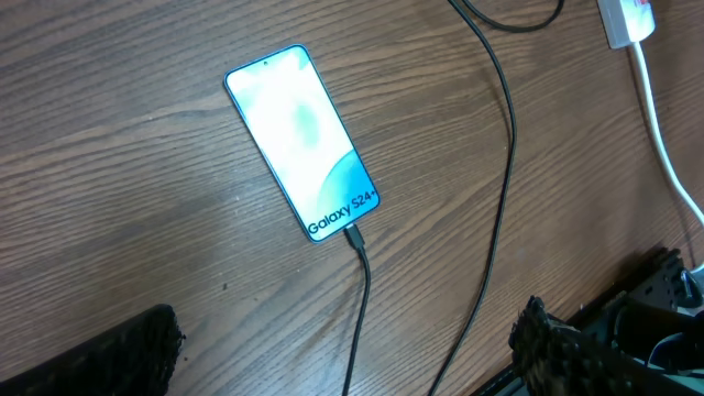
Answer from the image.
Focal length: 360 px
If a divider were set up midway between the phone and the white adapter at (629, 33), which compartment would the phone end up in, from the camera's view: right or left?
left
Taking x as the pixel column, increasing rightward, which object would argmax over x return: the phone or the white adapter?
the white adapter
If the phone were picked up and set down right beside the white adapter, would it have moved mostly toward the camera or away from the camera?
away from the camera
